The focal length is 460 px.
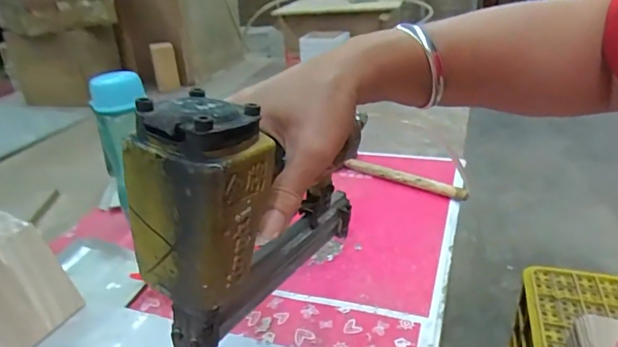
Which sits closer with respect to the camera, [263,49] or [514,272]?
[514,272]

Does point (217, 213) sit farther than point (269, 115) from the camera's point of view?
No

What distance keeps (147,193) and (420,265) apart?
1.433ft

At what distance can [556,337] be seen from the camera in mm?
940

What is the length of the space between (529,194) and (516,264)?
468 mm

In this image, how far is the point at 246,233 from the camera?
236 millimetres

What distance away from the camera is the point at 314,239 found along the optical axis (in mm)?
376

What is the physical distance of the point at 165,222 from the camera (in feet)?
0.716

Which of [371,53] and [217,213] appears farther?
[371,53]

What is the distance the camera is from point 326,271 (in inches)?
22.56

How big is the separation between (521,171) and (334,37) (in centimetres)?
139.8

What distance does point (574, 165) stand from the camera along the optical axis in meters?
2.129

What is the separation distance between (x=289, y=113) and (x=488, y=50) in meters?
0.153

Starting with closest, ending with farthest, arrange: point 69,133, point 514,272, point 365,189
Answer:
point 365,189, point 69,133, point 514,272

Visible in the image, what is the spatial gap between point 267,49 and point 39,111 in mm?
1590

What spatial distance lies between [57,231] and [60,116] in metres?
0.565

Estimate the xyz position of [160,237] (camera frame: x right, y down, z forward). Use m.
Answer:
(-0.073, 0.031, 0.225)

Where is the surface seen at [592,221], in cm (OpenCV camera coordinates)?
(113.8, 19.4, 183.0)

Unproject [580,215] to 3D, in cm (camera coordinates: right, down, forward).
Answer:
(111.4, 17.1, 187.5)

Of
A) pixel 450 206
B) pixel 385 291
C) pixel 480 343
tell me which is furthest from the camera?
pixel 480 343

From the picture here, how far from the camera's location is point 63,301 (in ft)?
1.669

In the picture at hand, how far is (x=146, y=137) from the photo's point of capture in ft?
0.693

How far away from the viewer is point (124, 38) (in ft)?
4.677
